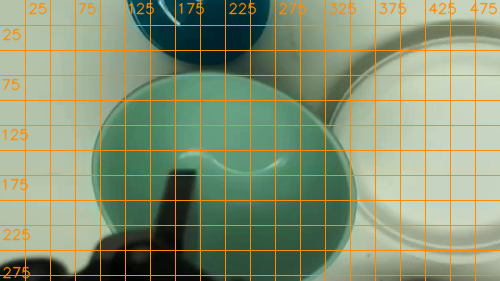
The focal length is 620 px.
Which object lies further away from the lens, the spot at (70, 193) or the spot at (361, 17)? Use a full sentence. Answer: Given the spot at (70, 193) and the spot at (361, 17), the farther one from the lens is the spot at (70, 193).
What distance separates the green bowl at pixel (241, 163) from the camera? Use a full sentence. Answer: The z-distance from the camera to the green bowl at pixel (241, 163) is 45.9 centimetres.
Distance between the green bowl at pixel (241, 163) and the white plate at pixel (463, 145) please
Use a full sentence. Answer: From the green bowl at pixel (241, 163) to the white plate at pixel (463, 145) it is 15.7 centimetres.
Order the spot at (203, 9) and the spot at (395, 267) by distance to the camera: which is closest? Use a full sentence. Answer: Of the spot at (203, 9) and the spot at (395, 267), the shallower in depth is the spot at (203, 9).
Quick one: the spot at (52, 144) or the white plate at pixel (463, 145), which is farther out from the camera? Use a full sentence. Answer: Of the two, the white plate at pixel (463, 145) and the spot at (52, 144), the farther is the spot at (52, 144).
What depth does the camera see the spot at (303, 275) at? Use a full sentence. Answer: Relative to the camera, the spot at (303, 275) sits at a depth of 41.1 centimetres.
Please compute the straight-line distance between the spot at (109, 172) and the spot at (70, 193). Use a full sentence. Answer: The spot at (109, 172) and the spot at (70, 193) sit about 13.1 centimetres from each other.
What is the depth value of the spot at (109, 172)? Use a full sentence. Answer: Measured from the camera, the spot at (109, 172) is 40.6 centimetres away.
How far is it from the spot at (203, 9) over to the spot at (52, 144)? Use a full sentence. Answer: The segment joining the spot at (203, 9) and the spot at (52, 144) has a length of 18.0 centimetres.
